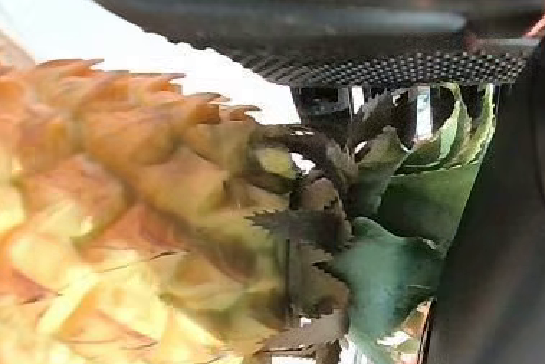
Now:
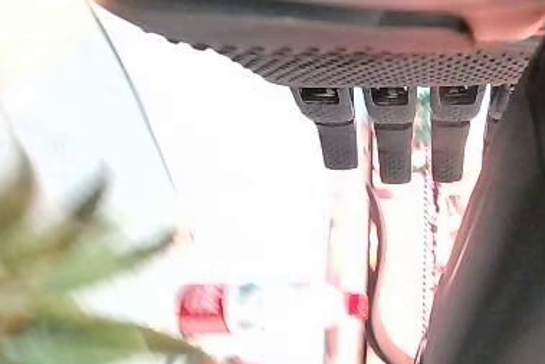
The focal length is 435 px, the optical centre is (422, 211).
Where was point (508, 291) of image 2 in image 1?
on the gripper
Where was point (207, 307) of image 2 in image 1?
hidden
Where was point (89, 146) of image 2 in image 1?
hidden
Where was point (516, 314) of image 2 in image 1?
on the gripper
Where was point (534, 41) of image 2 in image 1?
on the gripper
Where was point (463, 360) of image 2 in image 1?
on the gripper
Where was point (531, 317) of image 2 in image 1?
on the gripper
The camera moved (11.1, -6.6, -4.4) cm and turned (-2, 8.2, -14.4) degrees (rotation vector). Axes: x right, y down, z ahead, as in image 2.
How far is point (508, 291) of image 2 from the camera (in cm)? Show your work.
Match in image 1: it moves with the camera, so can't triangulate
Depth ≈ 6.0 cm
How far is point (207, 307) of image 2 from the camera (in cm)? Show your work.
Match in image 1: hidden, so can't triangulate
Depth ≈ 45.9 cm
